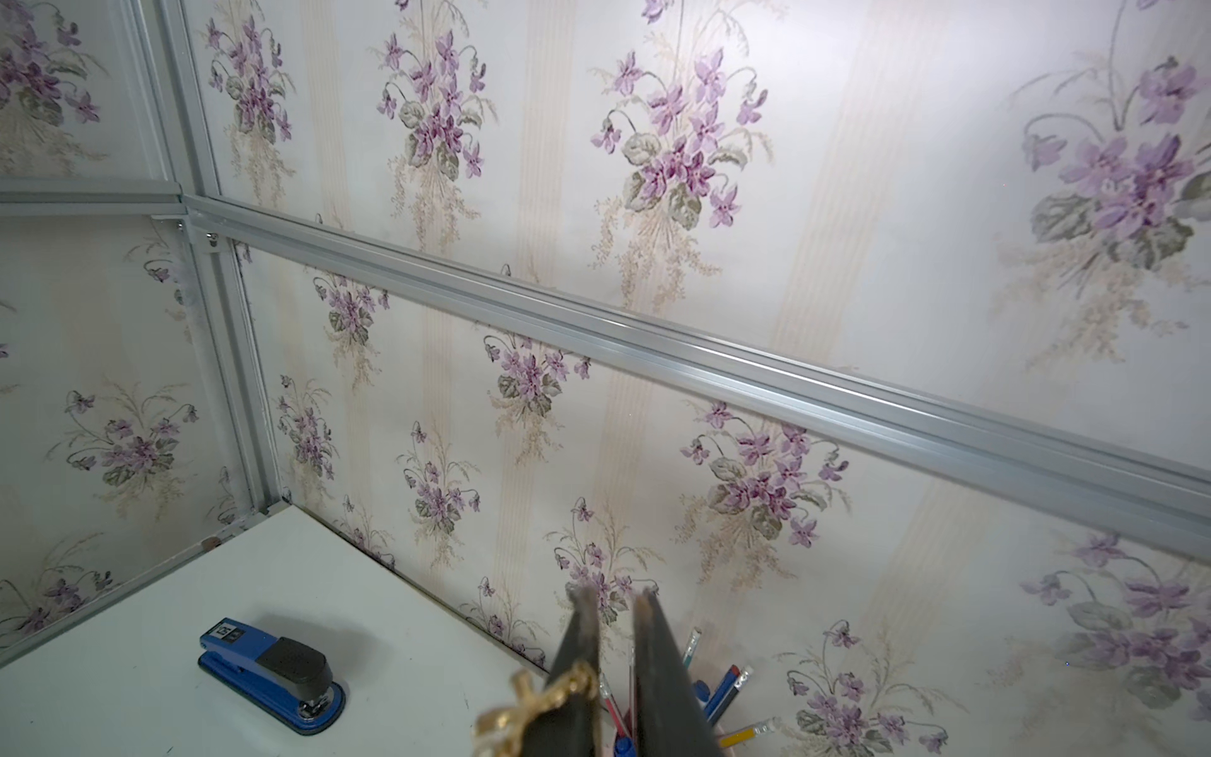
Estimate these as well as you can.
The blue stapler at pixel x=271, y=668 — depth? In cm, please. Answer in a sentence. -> From the lens, the blue stapler at pixel x=271, y=668 is about 38.1 centimeters away.
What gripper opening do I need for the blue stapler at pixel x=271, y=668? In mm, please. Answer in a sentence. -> For the blue stapler at pixel x=271, y=668, the width is 65 millimeters.
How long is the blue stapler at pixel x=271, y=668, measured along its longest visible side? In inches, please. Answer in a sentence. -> Measured end to end, the blue stapler at pixel x=271, y=668 is approximately 5.9 inches.
